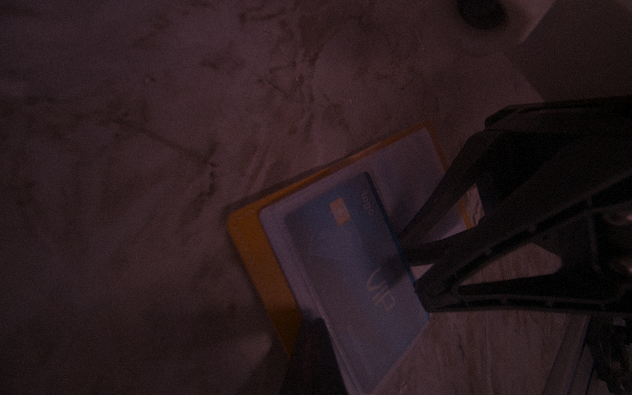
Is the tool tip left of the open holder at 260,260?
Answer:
no
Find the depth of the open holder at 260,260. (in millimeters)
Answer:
approximately 90 millimetres
